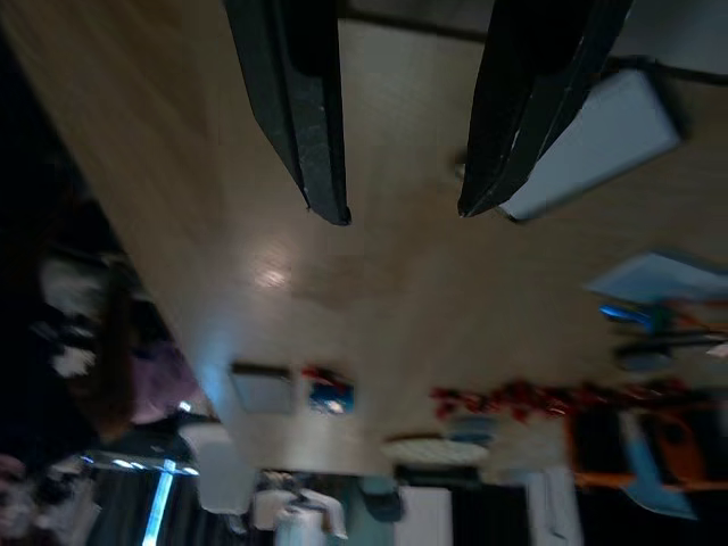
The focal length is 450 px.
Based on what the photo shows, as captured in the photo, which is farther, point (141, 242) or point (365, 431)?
point (365, 431)

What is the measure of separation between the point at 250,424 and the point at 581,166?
0.689m

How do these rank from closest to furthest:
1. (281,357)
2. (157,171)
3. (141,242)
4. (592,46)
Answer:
(592,46), (157,171), (141,242), (281,357)

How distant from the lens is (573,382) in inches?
20.21

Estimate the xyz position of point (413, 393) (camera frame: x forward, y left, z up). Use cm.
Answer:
(57.1, -5.9, -13.8)

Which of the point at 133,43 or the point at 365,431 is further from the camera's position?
the point at 365,431

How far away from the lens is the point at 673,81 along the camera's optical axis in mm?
191

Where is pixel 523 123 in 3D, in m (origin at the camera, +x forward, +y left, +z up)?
(0.075, -0.026, 0.026)

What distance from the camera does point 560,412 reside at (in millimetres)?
576

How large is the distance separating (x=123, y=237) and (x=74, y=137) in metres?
0.090

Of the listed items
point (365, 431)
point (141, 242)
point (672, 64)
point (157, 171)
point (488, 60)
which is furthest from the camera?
point (365, 431)

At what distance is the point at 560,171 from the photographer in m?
0.234

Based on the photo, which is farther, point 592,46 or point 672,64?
point 672,64

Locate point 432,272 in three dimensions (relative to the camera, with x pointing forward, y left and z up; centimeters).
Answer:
(33.1, -4.8, 0.7)

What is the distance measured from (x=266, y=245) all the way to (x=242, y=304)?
0.097 metres

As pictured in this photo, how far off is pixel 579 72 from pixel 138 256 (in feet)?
1.083

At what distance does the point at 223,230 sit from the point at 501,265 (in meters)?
0.189

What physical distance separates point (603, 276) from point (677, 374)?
241 mm

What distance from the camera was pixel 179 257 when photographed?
330mm

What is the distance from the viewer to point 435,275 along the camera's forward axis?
334 millimetres

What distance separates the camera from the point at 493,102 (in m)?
0.085

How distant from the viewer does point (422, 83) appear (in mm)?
197

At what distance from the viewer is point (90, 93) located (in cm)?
21.0
